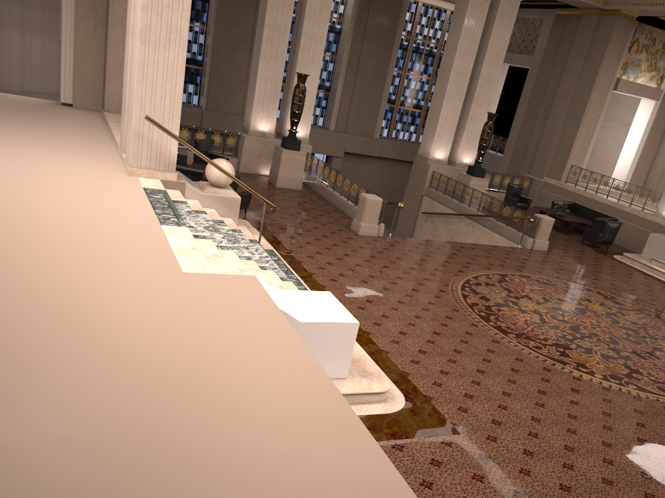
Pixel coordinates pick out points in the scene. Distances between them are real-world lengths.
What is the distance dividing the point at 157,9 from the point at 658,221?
14.2 metres

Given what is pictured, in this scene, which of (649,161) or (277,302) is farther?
(649,161)

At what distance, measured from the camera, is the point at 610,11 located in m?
19.4

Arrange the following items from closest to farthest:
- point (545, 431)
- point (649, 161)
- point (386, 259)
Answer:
point (545, 431) < point (386, 259) < point (649, 161)

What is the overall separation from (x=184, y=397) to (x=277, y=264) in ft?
16.8

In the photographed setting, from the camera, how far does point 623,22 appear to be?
19253 mm

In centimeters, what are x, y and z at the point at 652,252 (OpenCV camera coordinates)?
(834, 10, 1565)

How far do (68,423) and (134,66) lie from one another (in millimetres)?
6999

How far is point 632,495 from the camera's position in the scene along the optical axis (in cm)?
551

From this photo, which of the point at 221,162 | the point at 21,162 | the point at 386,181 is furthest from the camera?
the point at 386,181

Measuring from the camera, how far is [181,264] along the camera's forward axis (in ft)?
20.7

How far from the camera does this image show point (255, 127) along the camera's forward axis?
16669mm

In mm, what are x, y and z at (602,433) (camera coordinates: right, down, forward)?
(3076, 2087, 6585)

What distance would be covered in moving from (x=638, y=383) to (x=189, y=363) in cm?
664

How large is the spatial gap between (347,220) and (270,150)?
4096mm

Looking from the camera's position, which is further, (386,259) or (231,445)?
(386,259)

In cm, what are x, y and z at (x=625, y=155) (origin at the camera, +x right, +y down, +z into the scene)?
(1091, -347, 2280)

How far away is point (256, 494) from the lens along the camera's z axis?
315cm

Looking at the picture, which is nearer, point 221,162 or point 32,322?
point 32,322

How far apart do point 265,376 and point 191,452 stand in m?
1.10

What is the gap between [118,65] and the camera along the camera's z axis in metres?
14.3

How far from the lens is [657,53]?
69.5 ft

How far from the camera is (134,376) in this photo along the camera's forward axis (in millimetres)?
4050
